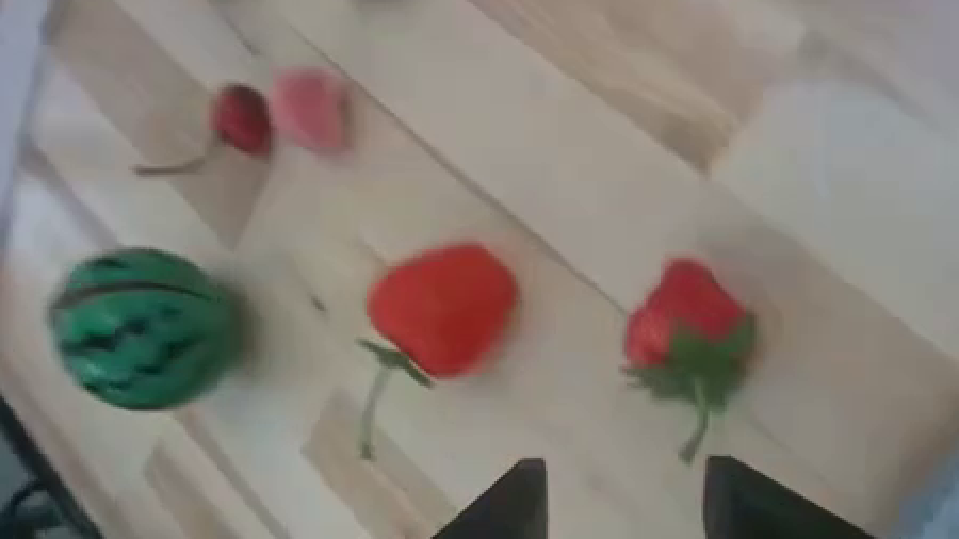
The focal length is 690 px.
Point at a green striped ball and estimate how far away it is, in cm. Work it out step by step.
Position in the image: (143, 314)
Edges: (144, 250), (144, 407)
Span in the image = 407 − 250 = 157 px
Real span ≈ 5.8 cm
Depth = focal length × real span ÷ span in the image = 690 × 5.8 ÷ 157 = 25.5 cm
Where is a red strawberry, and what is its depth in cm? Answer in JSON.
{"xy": [239, 116], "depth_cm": 25.5}
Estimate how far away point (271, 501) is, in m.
0.289
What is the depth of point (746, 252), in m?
0.186
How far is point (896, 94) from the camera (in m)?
0.165
